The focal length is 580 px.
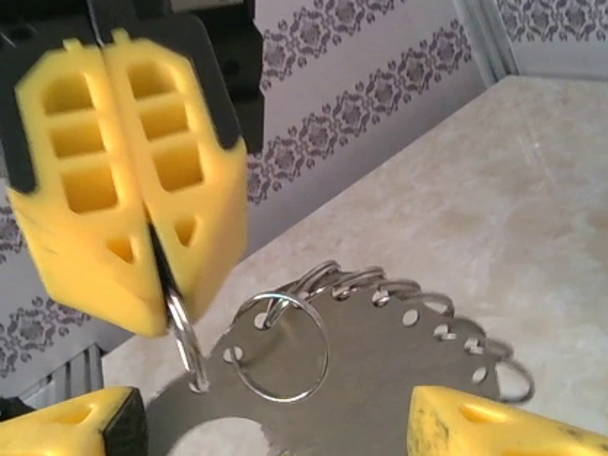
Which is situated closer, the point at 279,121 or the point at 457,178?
the point at 457,178

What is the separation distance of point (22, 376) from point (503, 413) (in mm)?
818

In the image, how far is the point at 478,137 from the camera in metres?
0.746

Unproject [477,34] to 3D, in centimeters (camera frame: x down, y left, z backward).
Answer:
(-29.2, -26.1, -86.2)

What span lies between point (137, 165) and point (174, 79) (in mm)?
25

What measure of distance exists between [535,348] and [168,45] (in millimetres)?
393

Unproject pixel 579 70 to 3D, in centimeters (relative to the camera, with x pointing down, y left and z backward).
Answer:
(-21.2, -36.9, -77.5)

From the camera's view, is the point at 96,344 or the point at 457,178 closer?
the point at 457,178

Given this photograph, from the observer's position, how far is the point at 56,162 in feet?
0.381

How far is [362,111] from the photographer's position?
843 mm

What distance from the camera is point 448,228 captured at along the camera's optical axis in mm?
618

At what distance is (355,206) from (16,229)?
435 mm

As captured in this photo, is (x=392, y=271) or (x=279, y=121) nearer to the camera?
(x=392, y=271)

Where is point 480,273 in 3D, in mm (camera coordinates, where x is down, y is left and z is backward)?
(41, -161, -538)

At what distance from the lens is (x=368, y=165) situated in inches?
34.37

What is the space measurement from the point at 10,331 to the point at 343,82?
0.569 m

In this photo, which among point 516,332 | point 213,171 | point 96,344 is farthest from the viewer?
point 96,344

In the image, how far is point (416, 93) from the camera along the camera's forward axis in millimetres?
869

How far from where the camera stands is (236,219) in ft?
0.423

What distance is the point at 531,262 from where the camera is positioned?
517mm

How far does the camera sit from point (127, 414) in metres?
0.086

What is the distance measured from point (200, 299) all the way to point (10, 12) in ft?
0.281

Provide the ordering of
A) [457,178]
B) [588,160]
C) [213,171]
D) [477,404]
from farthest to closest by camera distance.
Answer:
1. [457,178]
2. [588,160]
3. [213,171]
4. [477,404]
